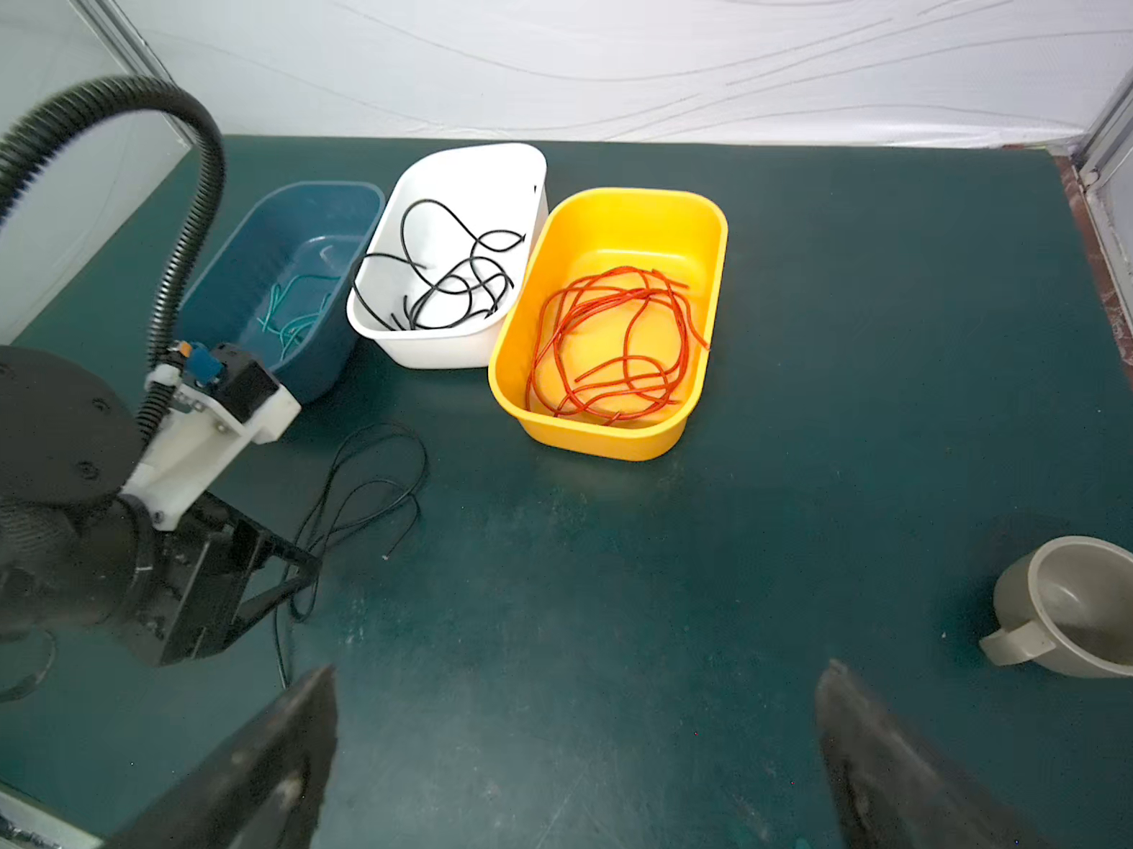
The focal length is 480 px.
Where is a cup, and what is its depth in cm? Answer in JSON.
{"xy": [1095, 605], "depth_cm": 27.8}
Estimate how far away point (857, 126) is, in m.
0.550
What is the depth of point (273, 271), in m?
0.551
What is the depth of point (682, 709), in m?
0.304
